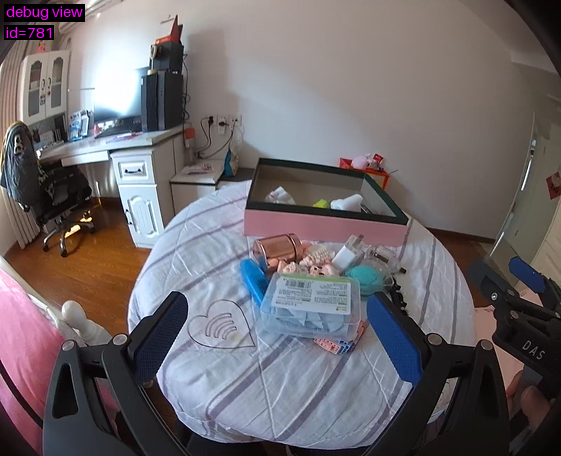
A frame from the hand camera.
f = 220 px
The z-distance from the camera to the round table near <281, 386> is 15 centimetres.
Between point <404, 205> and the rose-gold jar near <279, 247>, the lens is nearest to the rose-gold jar near <279, 247>.
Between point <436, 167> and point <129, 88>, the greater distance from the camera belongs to point <436, 167>.
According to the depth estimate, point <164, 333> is 8 centimetres from the camera.
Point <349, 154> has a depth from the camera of 145 centimetres.
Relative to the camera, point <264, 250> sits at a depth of 26 centimetres.
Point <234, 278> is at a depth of 26 centimetres.
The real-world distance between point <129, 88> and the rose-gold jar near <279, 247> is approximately 161 centimetres.
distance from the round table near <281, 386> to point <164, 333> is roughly 13 centimetres
